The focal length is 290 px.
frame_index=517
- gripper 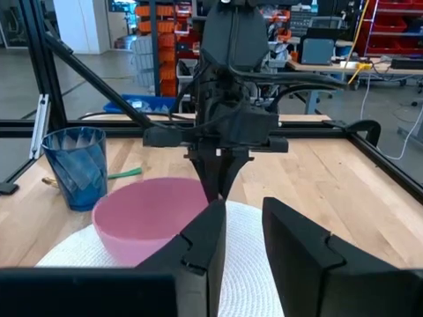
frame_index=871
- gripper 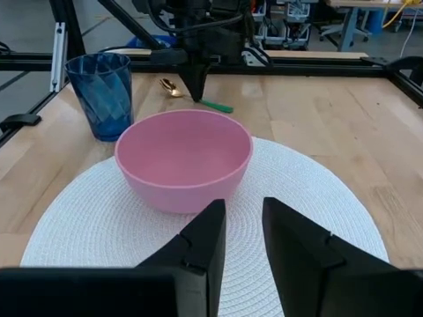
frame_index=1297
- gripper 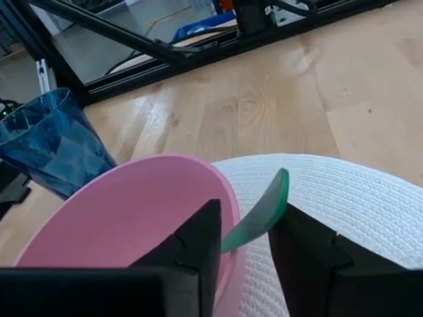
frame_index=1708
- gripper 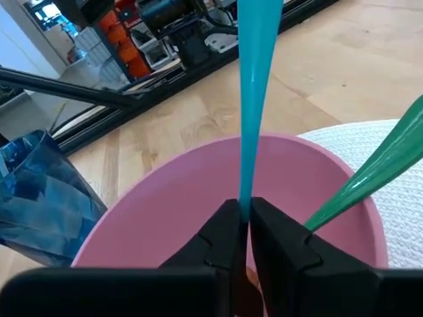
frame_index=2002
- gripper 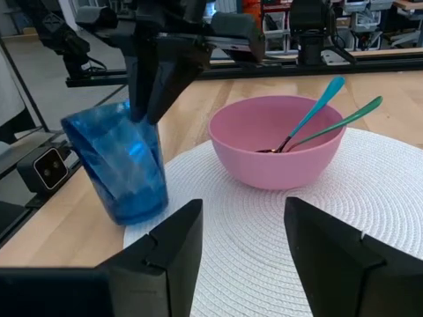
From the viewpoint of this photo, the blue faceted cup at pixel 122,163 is 10.5 in away.
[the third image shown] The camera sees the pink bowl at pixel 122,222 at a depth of 8.7 in.
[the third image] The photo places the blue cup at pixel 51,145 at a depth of 10.3 in.
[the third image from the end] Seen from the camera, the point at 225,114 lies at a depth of 13.9 in.
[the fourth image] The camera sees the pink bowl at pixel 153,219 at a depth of 7.2 in.
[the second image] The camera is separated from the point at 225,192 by 11.4 in.
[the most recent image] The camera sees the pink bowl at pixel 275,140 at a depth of 15.0 in.
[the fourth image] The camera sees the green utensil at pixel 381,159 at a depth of 3.8 in.
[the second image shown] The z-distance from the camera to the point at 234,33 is 19.0 in.
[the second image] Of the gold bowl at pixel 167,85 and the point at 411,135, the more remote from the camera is the gold bowl at pixel 167,85.
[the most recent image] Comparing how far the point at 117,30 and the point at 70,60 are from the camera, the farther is the point at 70,60.
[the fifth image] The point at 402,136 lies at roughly 15.5 in from the camera.
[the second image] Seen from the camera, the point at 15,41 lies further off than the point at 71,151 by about 104.5 in.
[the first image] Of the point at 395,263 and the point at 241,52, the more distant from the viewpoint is the point at 395,263.
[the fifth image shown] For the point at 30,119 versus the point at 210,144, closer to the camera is the point at 210,144.
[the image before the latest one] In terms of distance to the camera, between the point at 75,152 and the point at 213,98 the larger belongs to the point at 75,152.
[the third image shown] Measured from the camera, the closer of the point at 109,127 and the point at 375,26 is the point at 375,26.
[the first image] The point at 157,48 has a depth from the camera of 98.6 in.
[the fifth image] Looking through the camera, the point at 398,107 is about 18.4 in away.
